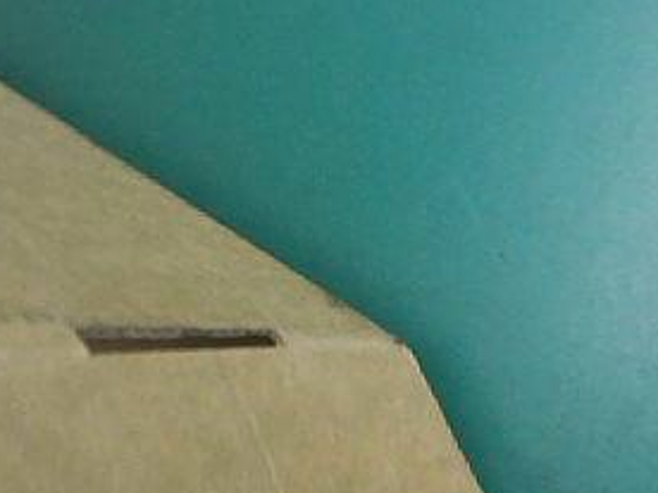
What is the distance between the camera and the spot at <358, 120>?
A: 7.3 inches B: 18.1 inches C: 4.7 inches D: 11.5 inches
Answer: D
Distance from camera: which is greater, the spot at <63, 60> or the spot at <566, 105>?
A: the spot at <63, 60> B: the spot at <566, 105>
Answer: A
distance from camera to the spot at <268, 215>?
A: 4.7 inches B: 11.8 inches C: 7.4 inches D: 3.0 inches
Answer: B
How much distance separates the camera from the spot at <478, 334>?
A: 17.4 inches B: 10.9 inches C: 6.8 inches D: 27.9 inches
Answer: B
Compute the depth of the spot at <652, 306> in camera coordinates.
A: 17.6 inches B: 10.3 inches
Answer: B
Would you say the spot at <411, 72> sits under 30 inches away from the camera?
A: Yes B: No
Answer: A
